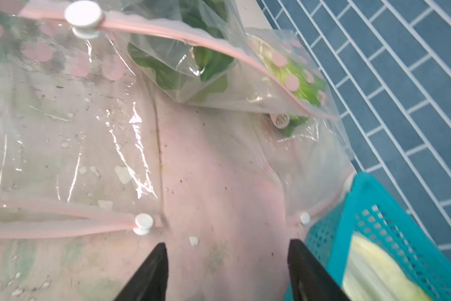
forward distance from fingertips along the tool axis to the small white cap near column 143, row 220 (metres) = 0.09
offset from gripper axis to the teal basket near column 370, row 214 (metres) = 0.19 right, 0.13 down
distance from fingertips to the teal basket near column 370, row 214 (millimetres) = 269
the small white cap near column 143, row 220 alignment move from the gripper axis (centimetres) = 8 left, 9 down
